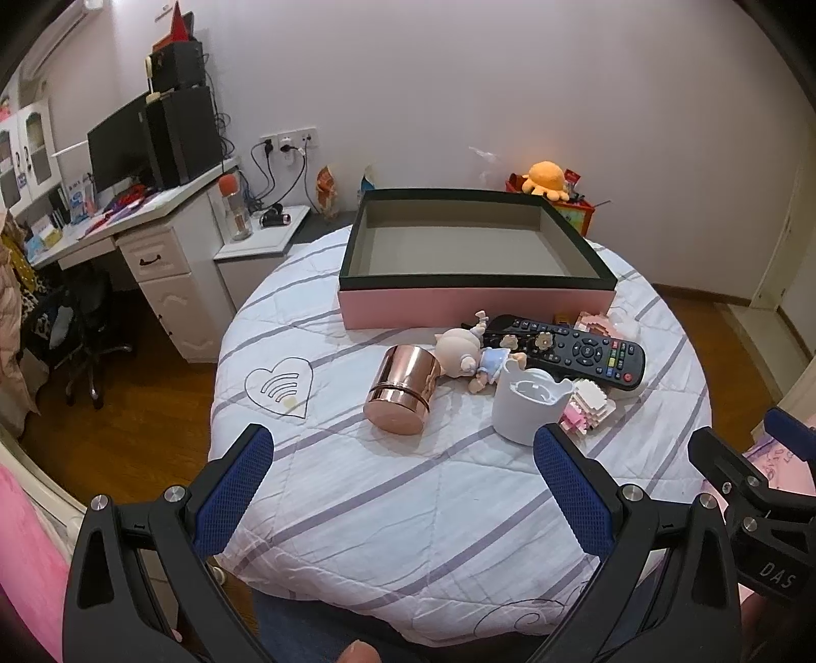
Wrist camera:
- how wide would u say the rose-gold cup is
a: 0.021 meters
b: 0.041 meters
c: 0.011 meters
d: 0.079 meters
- b: 0.041 meters
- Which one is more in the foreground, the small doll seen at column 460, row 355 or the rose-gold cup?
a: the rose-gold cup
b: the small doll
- a: the rose-gold cup
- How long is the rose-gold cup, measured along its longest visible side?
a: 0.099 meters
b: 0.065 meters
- b: 0.065 meters
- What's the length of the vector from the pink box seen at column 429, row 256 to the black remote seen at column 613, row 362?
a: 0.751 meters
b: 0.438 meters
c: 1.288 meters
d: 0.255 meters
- d: 0.255 meters
